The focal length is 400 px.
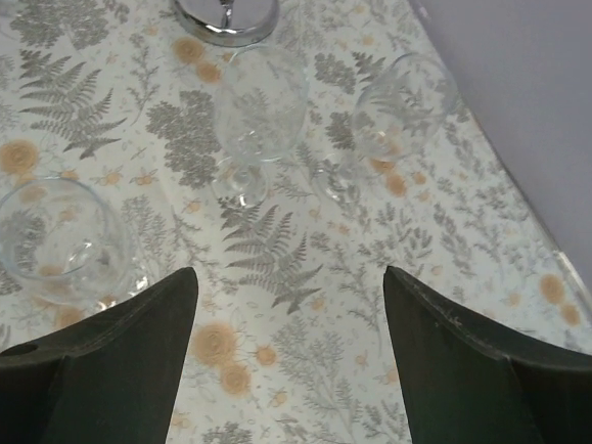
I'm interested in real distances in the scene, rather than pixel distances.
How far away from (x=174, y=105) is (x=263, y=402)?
35.4 cm

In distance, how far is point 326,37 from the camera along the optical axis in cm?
57.8

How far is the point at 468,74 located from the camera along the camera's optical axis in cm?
60.8

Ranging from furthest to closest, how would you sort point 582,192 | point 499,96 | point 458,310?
point 499,96, point 582,192, point 458,310

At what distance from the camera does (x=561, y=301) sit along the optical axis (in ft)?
1.768

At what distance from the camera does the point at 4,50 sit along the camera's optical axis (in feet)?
1.499

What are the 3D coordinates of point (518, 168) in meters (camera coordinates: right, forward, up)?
(0.328, 0.589, 0.079)

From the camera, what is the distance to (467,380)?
0.078 metres

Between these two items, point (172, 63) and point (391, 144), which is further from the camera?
point (391, 144)

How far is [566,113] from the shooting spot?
504 millimetres

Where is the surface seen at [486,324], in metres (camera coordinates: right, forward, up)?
(0.044, 0.092, -0.024)

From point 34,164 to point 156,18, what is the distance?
24.4cm

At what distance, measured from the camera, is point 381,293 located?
1.570ft

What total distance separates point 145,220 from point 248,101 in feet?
0.646

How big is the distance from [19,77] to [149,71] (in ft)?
0.465

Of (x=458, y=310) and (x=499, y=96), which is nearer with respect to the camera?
(x=458, y=310)

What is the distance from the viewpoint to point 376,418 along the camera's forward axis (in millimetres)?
432

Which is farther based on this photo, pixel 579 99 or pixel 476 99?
pixel 476 99

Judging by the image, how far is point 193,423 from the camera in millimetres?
388

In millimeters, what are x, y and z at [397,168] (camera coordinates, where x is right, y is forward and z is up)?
(135, 538, 72)

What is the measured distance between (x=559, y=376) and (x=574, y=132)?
0.570 m

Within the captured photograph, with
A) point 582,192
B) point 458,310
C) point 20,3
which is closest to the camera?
point 458,310
